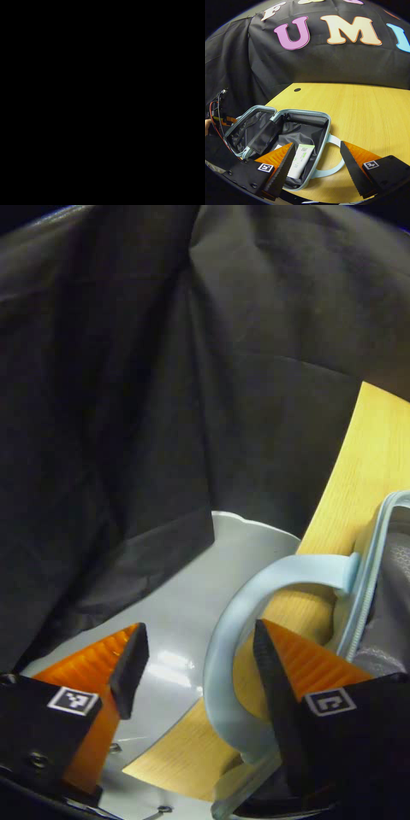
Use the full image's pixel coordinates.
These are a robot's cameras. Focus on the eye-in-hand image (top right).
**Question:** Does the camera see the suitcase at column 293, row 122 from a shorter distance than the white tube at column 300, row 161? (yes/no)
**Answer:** No.

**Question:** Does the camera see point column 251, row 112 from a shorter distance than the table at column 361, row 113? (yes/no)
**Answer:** No.

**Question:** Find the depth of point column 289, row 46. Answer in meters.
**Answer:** Roughly 0.546m from the viewpoint.

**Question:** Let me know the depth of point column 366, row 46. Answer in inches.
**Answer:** It's 15.0in away.

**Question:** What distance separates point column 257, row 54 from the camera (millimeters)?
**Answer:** Looks like 667mm.

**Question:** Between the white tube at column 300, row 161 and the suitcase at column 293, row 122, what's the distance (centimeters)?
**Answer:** About 20.2cm.

